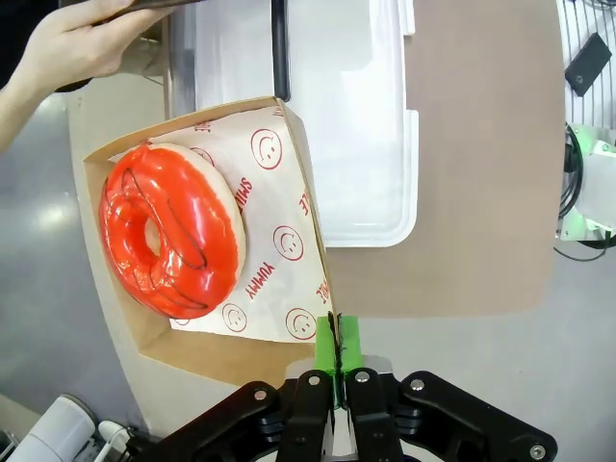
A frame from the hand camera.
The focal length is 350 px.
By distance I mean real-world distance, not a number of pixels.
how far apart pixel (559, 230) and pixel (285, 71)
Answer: 588 mm
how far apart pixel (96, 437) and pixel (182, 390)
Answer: 1344 mm
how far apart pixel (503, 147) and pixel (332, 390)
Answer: 455 mm
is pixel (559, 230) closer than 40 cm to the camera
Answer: No.
